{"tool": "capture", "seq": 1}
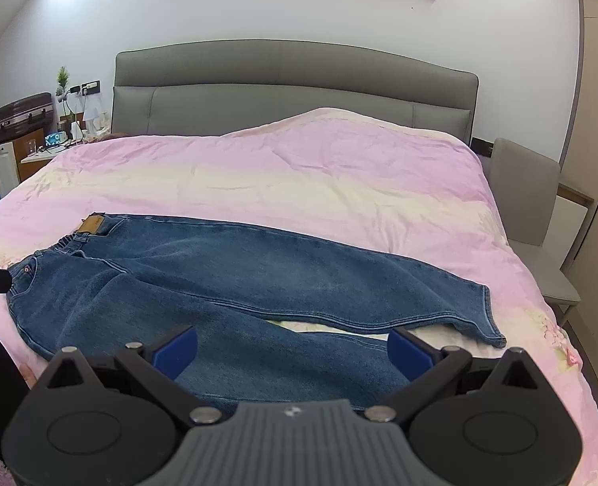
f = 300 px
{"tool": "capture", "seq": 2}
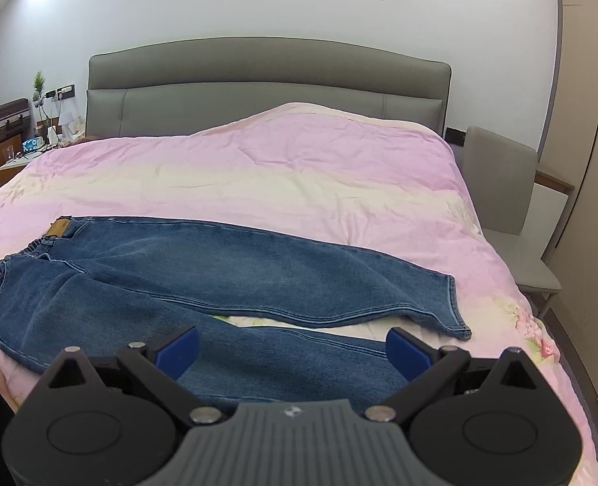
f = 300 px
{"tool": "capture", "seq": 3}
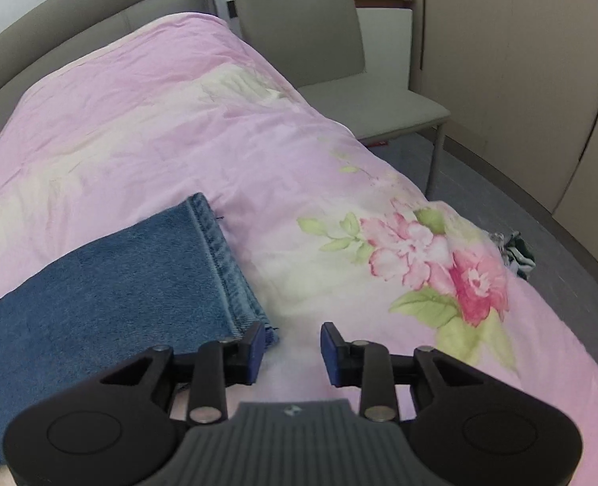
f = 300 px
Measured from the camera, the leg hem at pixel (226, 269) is 22 cm away.
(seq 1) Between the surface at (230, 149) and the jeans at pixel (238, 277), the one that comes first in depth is the jeans at pixel (238, 277).
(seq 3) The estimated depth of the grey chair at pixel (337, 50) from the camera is 82 cm.
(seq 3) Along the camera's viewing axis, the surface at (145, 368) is 7 cm out.
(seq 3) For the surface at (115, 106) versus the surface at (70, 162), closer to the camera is the surface at (70, 162).
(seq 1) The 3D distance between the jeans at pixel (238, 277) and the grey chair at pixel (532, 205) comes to 123 cm.
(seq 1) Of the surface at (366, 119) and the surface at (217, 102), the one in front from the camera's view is the surface at (366, 119).
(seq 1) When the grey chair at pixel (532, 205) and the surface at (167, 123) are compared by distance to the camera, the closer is the grey chair at pixel (532, 205).
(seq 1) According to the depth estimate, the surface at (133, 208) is 64 cm from the camera.
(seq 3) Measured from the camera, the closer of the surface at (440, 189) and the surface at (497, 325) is the surface at (497, 325).
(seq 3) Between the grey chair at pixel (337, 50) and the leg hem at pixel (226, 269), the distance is 91 cm.
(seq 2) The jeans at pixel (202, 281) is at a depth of 45 cm.
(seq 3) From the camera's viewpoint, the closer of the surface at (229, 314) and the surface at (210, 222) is the surface at (229, 314).
